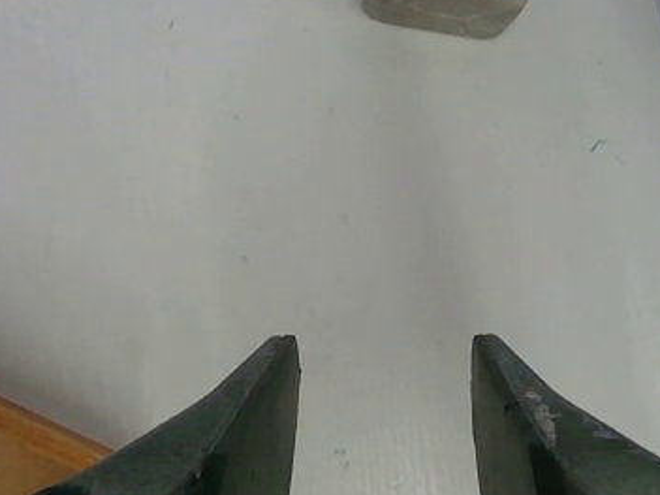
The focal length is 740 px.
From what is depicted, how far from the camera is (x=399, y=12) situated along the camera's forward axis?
308 millimetres

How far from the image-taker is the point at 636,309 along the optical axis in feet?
1.023

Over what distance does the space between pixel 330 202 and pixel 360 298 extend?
4.0cm

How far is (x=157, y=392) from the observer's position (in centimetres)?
26.9

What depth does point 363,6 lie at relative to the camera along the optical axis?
0.318 meters

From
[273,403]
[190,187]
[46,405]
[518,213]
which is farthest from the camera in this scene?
[518,213]

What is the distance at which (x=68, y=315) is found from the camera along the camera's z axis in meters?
0.269

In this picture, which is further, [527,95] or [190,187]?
[527,95]

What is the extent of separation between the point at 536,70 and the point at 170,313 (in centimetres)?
19.3

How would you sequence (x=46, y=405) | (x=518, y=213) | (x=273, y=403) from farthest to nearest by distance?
(x=518, y=213) → (x=46, y=405) → (x=273, y=403)

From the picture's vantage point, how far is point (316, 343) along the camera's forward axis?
28.3 centimetres

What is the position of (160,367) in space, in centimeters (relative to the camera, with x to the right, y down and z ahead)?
(-6.1, 4.4, 27.1)

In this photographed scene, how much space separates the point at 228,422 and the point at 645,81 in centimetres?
30.9

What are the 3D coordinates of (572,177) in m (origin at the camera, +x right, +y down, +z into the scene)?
(0.108, -0.031, 0.320)

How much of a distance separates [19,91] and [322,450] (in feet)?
0.576

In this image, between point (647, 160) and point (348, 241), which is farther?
point (647, 160)

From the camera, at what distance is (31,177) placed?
0.277m

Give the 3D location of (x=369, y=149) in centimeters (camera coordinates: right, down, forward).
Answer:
(1.7, -4.0, 30.5)

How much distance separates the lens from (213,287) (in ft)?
0.922

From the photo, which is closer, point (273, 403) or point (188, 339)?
point (273, 403)

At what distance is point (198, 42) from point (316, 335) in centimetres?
12.7

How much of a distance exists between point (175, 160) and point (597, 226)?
0.181 meters

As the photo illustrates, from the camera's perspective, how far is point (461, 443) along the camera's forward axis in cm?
28.6
